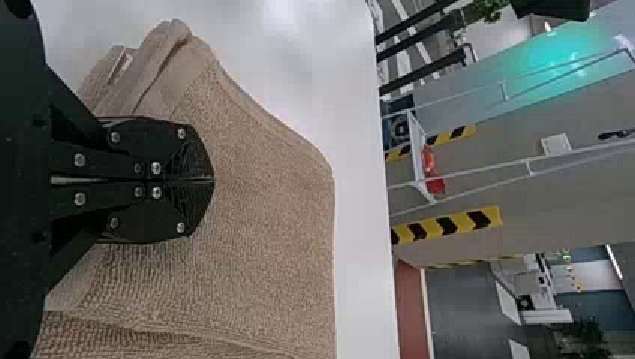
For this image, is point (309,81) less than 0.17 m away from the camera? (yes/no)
no
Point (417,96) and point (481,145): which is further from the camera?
point (417,96)
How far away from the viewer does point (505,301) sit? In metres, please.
6.00 m
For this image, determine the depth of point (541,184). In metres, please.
1.75 m
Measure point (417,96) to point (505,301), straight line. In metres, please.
5.24 m
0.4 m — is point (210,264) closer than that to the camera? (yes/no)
yes
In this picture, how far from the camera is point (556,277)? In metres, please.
11.37 m
